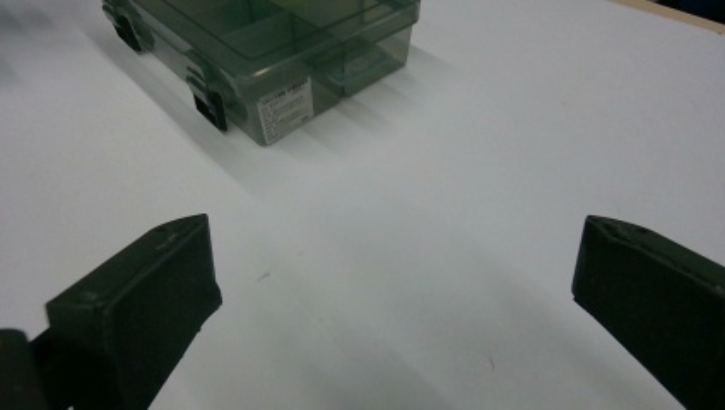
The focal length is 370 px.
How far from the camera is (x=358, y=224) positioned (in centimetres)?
18.2

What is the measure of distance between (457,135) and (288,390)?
16.3 centimetres

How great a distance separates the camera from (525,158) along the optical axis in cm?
21.3

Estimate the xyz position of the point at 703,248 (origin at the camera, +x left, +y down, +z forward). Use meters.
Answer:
(-0.164, 0.021, 0.178)

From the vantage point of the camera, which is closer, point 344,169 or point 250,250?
point 250,250

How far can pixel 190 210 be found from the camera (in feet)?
0.60

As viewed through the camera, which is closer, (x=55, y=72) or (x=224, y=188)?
(x=224, y=188)

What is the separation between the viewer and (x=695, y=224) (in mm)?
187

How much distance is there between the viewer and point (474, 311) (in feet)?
0.52

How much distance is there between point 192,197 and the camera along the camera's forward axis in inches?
7.48

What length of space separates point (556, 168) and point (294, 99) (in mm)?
151

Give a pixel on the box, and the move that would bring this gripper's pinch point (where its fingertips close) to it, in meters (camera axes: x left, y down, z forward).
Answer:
(282, 52), offset (0.050, -0.086, 0.080)

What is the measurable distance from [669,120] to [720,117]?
0.113 ft

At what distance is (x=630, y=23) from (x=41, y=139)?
43.8 cm

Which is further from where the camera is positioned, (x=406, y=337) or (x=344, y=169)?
(x=344, y=169)

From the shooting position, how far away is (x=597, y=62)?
275mm

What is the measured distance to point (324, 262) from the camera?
16.9 cm

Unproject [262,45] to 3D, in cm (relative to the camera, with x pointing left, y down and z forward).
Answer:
(5.5, -8.8, 20.4)
